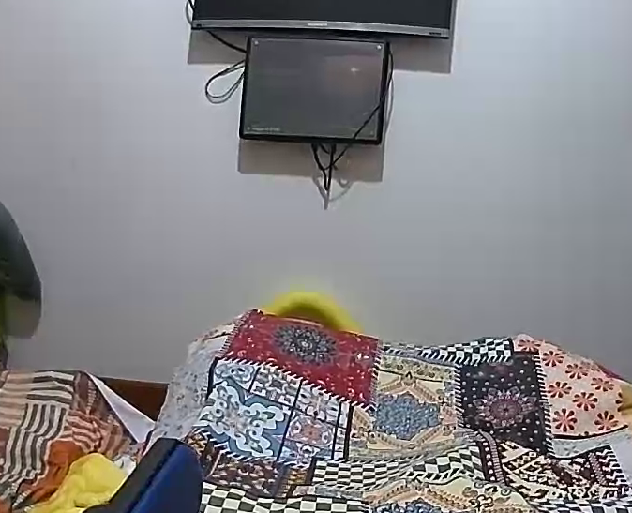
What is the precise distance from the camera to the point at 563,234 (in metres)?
1.608

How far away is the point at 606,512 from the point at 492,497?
0.397 feet

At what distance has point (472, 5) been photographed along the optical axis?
4.974 feet

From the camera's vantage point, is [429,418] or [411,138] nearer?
[429,418]

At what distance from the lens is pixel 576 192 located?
1.582m

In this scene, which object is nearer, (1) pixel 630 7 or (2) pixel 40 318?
(1) pixel 630 7

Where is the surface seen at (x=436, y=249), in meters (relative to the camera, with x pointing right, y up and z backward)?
(0.349, 0.020, -1.651)

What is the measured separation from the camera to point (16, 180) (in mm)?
1713

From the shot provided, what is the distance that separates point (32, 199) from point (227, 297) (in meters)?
0.737

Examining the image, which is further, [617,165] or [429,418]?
[617,165]

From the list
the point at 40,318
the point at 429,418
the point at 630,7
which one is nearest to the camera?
the point at 429,418

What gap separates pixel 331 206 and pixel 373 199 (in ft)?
0.402

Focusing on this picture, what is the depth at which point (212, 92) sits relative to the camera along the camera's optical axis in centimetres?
162.4

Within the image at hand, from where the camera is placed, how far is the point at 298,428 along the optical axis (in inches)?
30.21

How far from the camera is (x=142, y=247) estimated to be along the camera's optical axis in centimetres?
171.9

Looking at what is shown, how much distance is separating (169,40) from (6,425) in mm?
1137

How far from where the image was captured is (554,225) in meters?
1.606

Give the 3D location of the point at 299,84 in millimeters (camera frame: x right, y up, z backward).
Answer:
(-56, 464, -1528)

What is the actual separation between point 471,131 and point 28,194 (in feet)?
4.598

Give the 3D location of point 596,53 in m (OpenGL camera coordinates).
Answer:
(0.810, 0.622, -1.501)

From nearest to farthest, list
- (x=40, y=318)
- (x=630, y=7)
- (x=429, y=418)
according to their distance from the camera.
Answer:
1. (x=429, y=418)
2. (x=630, y=7)
3. (x=40, y=318)

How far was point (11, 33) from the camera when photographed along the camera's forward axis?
64.54 inches

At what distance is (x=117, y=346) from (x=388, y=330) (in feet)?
2.866
